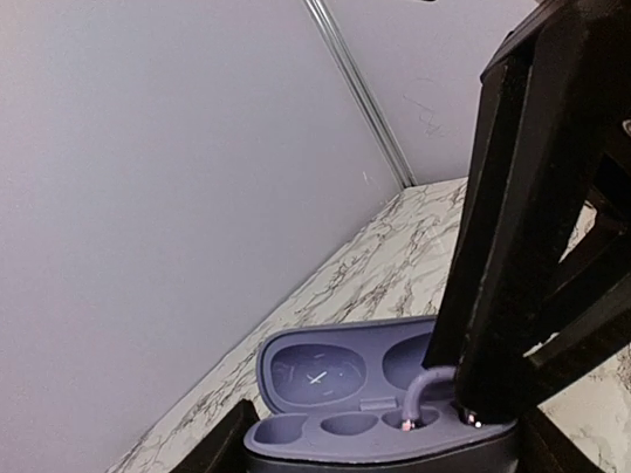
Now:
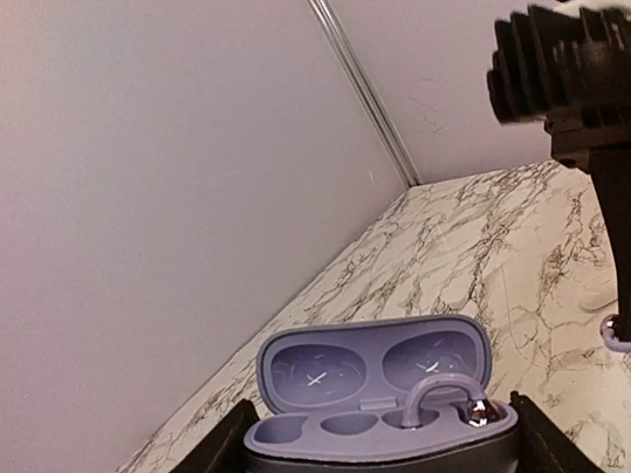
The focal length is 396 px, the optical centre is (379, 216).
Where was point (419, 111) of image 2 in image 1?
[414, 111]
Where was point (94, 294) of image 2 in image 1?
[83, 295]
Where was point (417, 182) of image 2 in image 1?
[412, 182]
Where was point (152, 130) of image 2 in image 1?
[143, 129]
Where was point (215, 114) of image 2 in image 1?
[207, 113]
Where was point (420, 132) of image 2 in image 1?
[416, 133]
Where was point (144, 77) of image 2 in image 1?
[135, 76]
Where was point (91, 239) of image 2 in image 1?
[81, 239]
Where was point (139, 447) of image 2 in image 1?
[129, 449]
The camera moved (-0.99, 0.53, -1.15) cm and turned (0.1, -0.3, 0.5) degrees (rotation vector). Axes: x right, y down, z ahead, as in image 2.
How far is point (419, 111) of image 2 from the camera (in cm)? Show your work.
Same point in image 1: (414, 111)
Lens distortion: small
Corrected for the turn = (414, 111) rotated by (-0.1, 0.3, -0.5) degrees = (415, 111)
Shift in x = 415 - 419 = -4 px, too small to triangulate
Depth by eye ≈ 93.4 cm
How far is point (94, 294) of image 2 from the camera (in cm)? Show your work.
Same point in image 1: (83, 295)
Lens distortion: too large to triangulate
Depth by eye ≈ 50.7 cm
